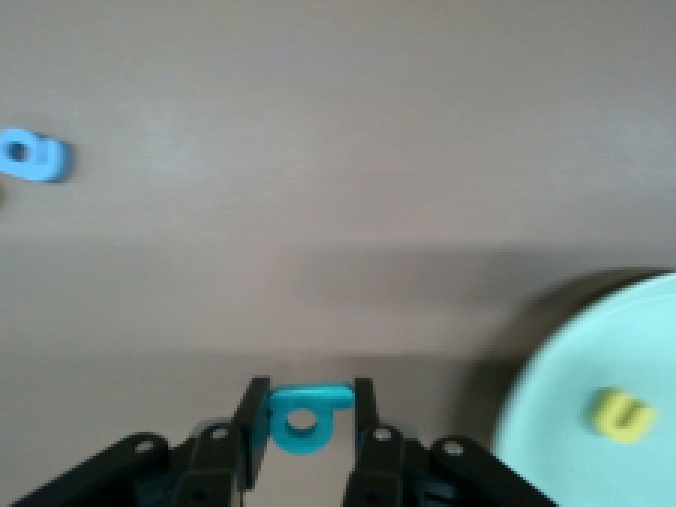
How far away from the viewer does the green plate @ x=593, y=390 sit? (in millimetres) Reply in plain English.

Somewhere near 212 mm.

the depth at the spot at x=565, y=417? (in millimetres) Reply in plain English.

Estimated at 214 mm.

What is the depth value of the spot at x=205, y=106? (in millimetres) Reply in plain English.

It's roughly 206 mm from the lens.

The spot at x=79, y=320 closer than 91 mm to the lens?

No

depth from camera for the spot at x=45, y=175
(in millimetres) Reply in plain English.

203 mm.

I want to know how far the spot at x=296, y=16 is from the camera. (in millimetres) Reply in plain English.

It's about 200 mm away.

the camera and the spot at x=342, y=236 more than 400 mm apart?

No

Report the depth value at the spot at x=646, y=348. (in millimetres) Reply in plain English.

That's 208 mm.

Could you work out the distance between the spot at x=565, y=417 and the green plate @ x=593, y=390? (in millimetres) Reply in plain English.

About 20 mm, straight-line.

